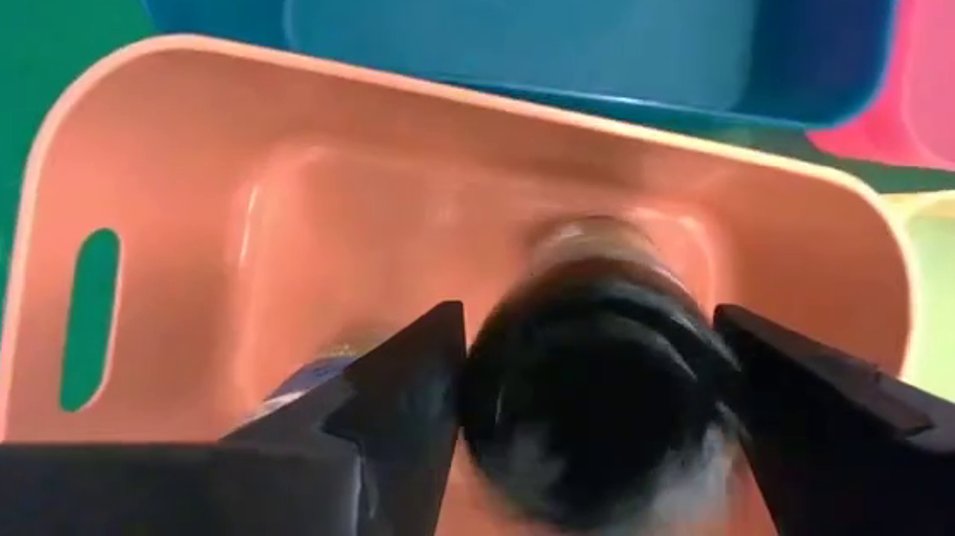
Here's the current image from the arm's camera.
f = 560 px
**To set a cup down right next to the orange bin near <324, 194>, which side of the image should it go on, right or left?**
Left

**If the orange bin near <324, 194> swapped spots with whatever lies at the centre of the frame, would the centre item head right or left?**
Left

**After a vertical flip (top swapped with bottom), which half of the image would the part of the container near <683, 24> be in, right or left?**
Right

